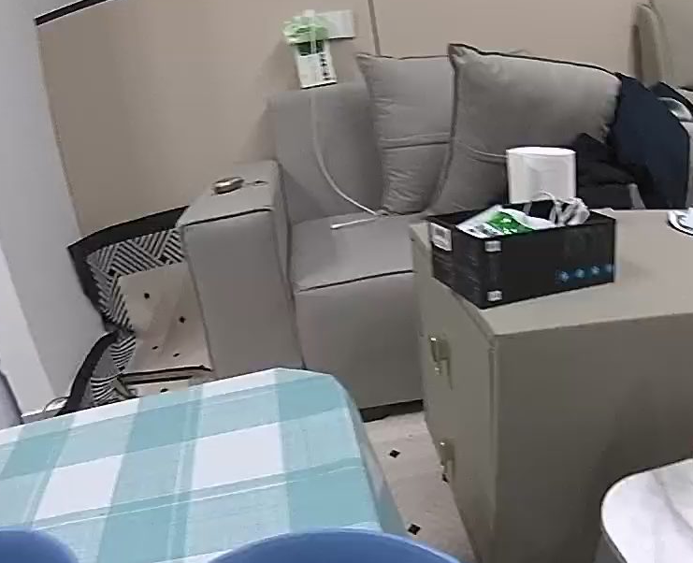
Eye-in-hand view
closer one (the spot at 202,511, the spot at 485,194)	the spot at 202,511
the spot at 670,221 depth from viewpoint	0.830 metres
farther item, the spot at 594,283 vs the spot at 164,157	the spot at 164,157
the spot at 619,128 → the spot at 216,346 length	1.051 metres
